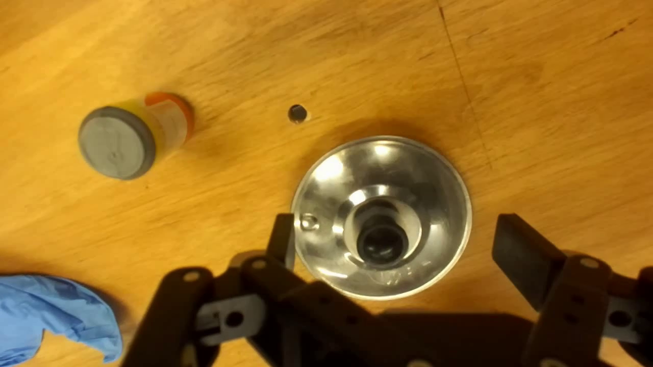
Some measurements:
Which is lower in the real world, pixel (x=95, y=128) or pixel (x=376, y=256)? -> pixel (x=376, y=256)
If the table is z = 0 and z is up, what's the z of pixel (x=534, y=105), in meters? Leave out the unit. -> 0.000
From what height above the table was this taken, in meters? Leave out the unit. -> 0.187
